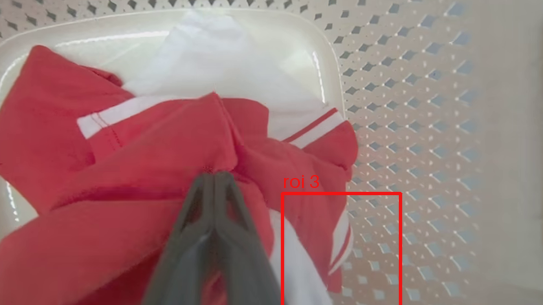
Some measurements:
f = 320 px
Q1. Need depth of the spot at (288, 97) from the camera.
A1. Around 245 mm.

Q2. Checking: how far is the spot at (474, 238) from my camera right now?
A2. Around 162 mm.

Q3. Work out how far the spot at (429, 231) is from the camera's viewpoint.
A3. Around 187 mm.

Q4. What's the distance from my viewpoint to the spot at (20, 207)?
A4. Around 193 mm.

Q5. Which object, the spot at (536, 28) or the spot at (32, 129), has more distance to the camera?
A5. The spot at (32, 129).

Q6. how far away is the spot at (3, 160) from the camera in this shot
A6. Around 179 mm.

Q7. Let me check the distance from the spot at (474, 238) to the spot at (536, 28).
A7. Around 93 mm.

